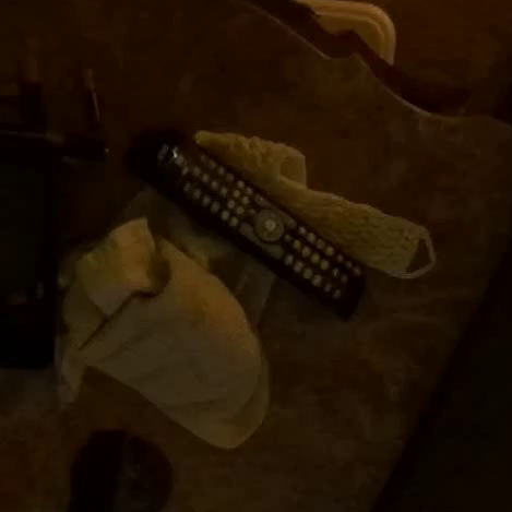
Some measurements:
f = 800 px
Input: The remote control width, in inches? Return JSON.
Output: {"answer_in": 1.7}
Input: Give me the longest visible dimension of the remote control. (in inches) Return JSON.
Output: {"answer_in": 8.2}
